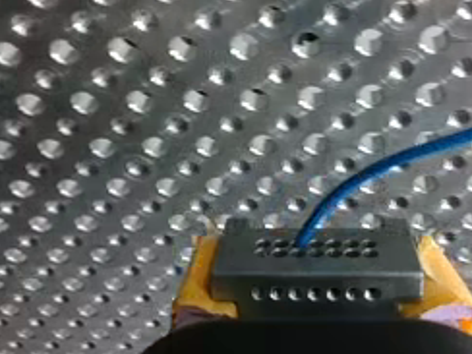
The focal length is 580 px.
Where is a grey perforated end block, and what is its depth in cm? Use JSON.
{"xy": [353, 273], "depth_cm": 11.0}
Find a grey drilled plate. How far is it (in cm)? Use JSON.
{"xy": [142, 91], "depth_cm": 20.0}
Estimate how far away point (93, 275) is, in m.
0.268
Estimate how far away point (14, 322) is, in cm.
29.6
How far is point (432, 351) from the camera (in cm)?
7.6
